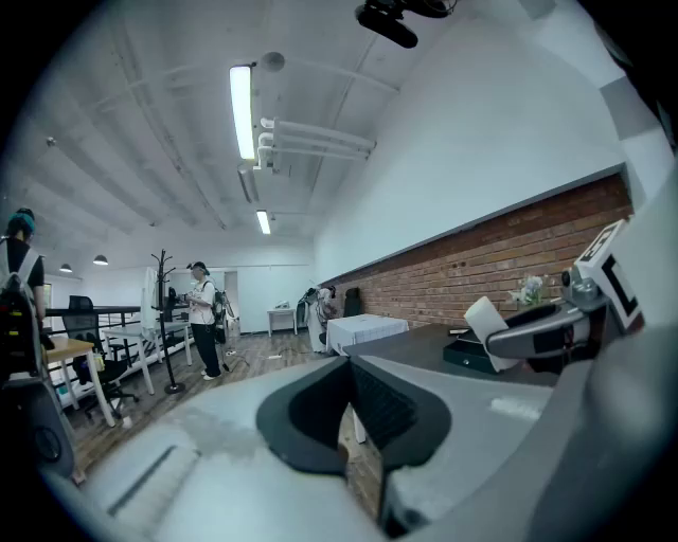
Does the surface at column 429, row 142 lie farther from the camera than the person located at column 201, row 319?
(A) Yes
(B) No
(B) No

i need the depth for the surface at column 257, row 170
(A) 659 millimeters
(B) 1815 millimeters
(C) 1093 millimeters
(B) 1815 millimeters

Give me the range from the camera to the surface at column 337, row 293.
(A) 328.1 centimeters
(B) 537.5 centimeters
(A) 328.1 centimeters

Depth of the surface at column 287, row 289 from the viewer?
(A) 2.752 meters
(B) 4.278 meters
(B) 4.278 meters

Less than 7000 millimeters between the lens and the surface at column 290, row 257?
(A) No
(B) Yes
(B) Yes

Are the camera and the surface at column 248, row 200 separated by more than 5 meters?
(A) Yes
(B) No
(B) No

